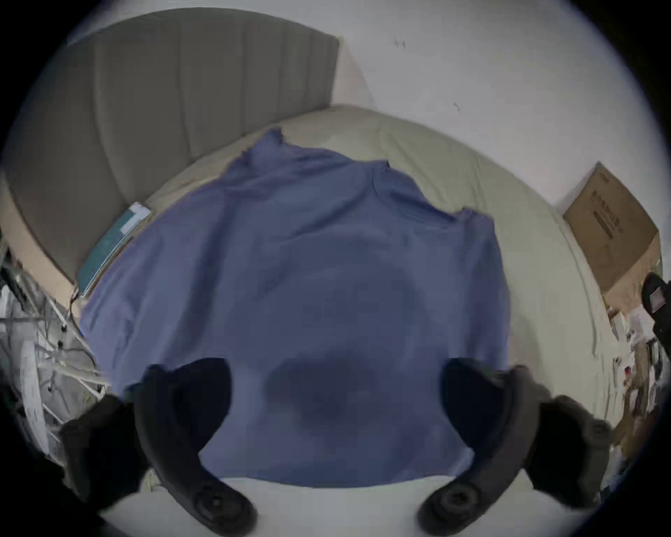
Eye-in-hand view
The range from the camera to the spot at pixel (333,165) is 29cm.
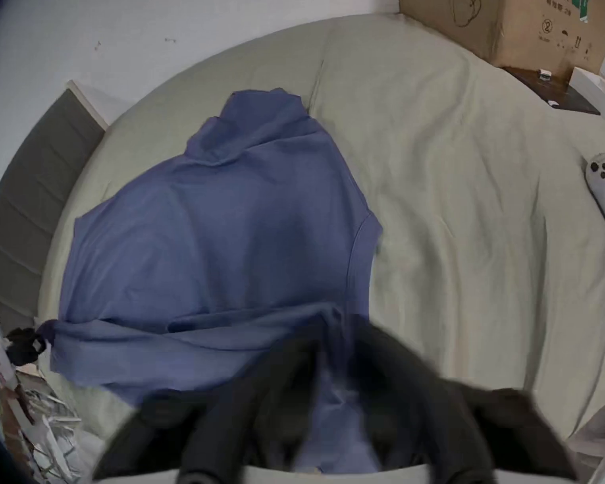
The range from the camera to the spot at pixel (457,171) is 18cm.
